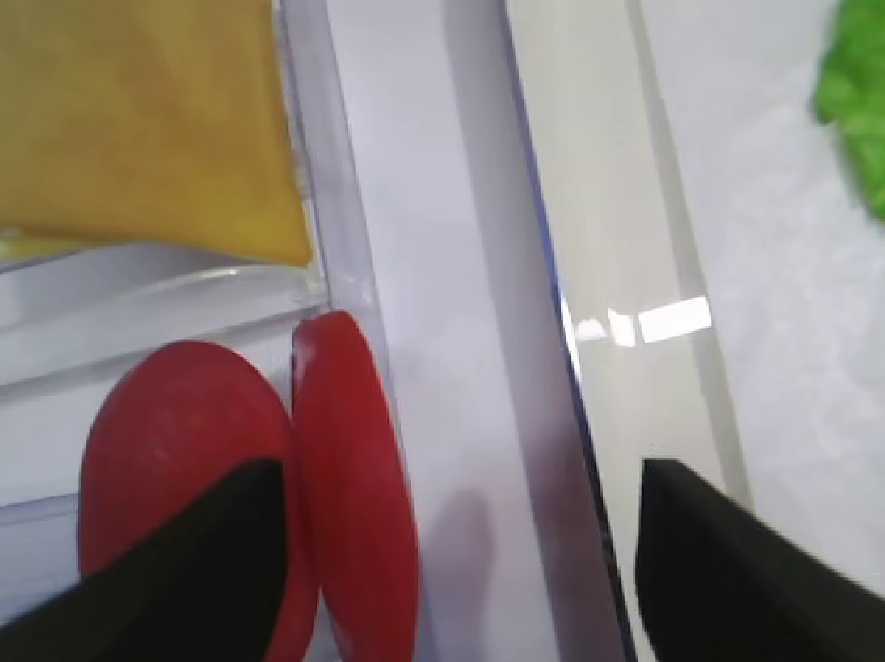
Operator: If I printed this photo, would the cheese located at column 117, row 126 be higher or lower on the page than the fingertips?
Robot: The cheese located at column 117, row 126 is higher in the photo.
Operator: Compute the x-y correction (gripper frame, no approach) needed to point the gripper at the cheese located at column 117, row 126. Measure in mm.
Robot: The sideways and vertical offset from the gripper's axis to the cheese located at column 117, row 126 is 75 mm left and 52 mm up.
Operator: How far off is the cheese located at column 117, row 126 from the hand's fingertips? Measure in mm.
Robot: Distance from the claw tips to the cheese located at column 117, row 126 is estimated at 115 mm.
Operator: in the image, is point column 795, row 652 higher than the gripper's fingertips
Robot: No.
